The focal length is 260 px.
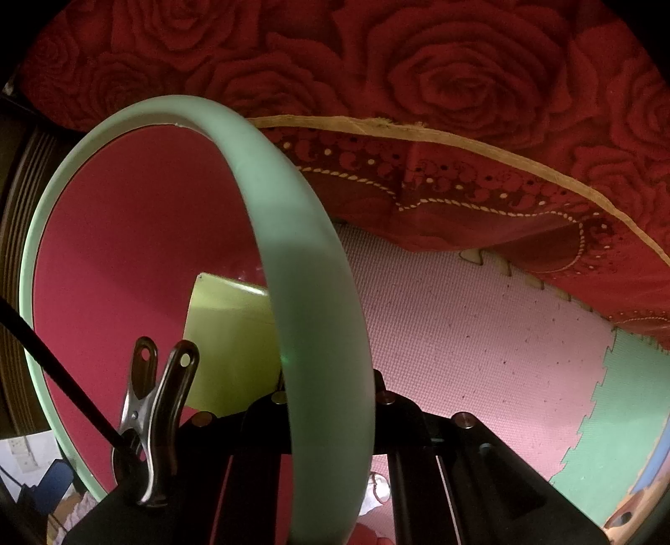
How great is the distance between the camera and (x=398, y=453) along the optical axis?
5.8 centimetres

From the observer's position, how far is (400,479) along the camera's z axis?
50 millimetres
